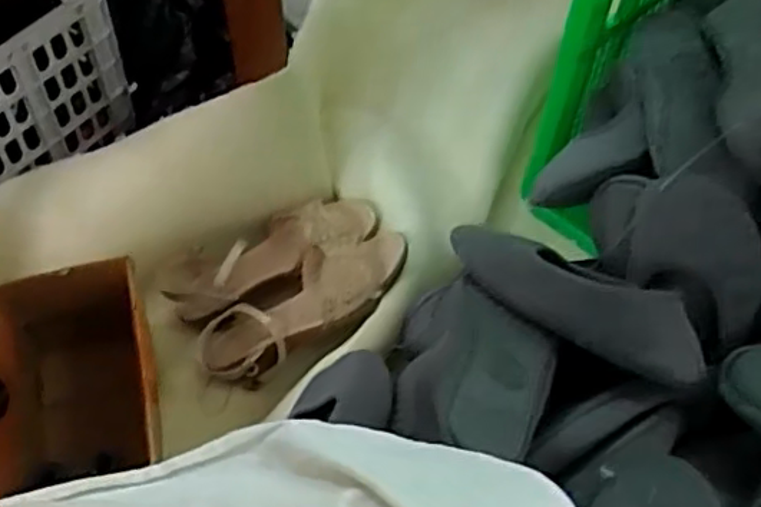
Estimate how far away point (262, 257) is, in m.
0.89
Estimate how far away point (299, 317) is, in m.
0.82
